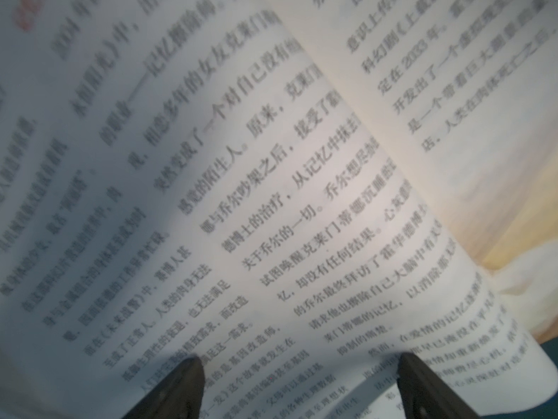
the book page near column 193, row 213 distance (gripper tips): 6.5 centimetres
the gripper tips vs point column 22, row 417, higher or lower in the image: higher
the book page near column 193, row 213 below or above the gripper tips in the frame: above
